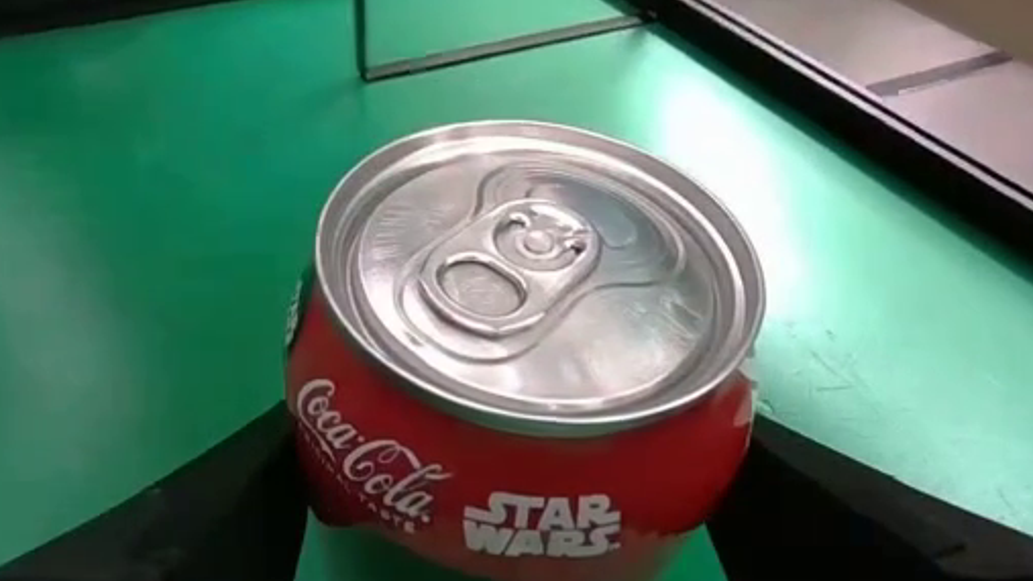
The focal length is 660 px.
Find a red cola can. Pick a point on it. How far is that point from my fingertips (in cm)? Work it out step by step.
Where the fingertips would meet: pixel (518, 431), depth ≈ 10.9 cm
Red cola can: pixel (524, 325), depth ≈ 7.3 cm
Forward = object depth - fingertip depth = 7.3 - 10.9 = -3.6 cm
Right of the fingertips ≈ -0.3 cm
Down from the fingertips ≈ -1.8 cm
Straight-line distance = √(forward² + right² + down²) = √((-3.6)² + (-0.3)² + (-1.8)²) = 4.0 cm
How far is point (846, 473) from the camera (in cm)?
7.7
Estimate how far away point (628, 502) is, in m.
0.071
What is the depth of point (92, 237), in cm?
25.1
